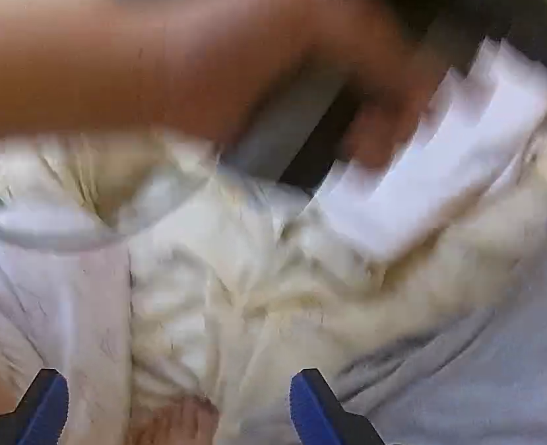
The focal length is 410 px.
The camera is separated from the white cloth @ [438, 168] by 12.8 in.
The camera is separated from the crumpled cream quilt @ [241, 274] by 15.6 in.
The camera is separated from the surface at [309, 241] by 15.1 in.
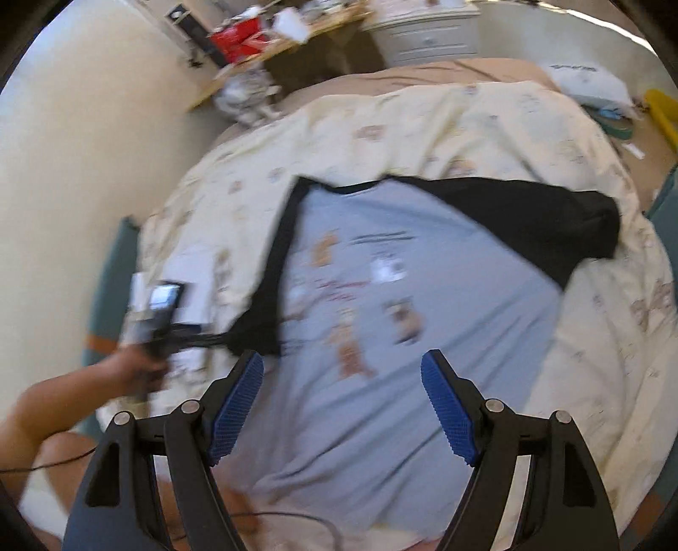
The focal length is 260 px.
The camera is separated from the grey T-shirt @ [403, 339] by 14.6 in.
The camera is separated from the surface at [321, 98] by 23.7 in.
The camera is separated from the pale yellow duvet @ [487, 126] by 15.1 in.
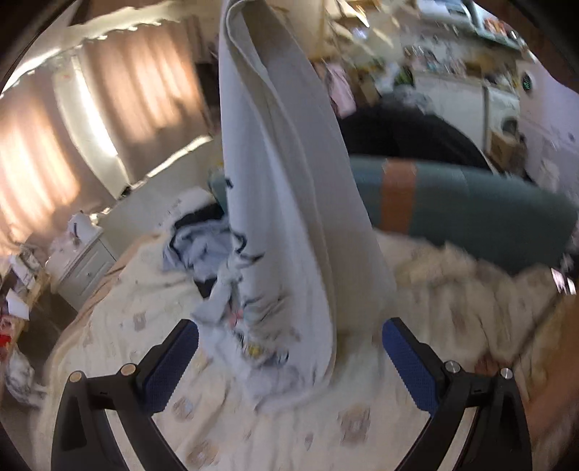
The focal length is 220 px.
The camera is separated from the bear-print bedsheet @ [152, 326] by 18.9 in.
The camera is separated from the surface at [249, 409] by 12.4 in.
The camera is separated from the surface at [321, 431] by 10.4 in.
